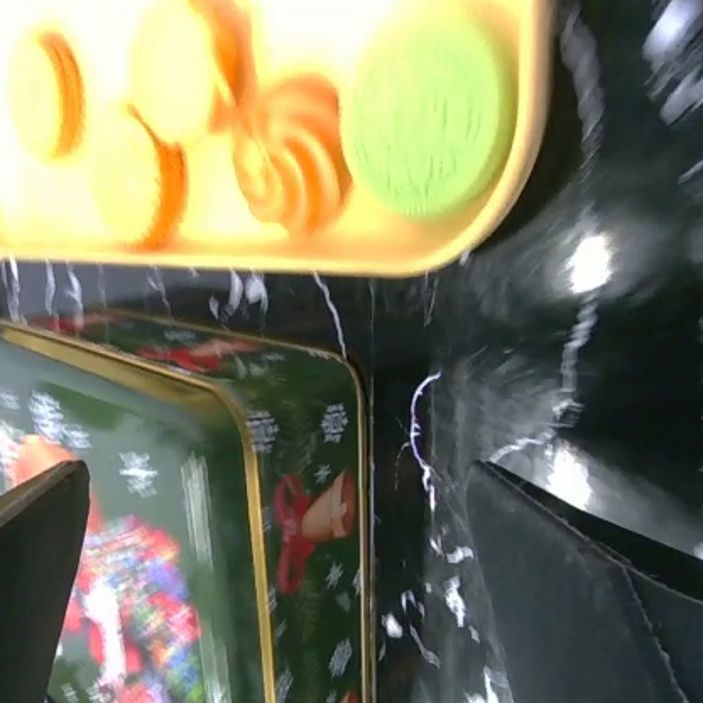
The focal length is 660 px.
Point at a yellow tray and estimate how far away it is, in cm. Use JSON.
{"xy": [29, 207], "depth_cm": 31.6}
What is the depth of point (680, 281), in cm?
12.9
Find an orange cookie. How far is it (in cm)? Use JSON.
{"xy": [293, 173], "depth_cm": 17.4}
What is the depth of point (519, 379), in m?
0.159
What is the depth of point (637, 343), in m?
0.138
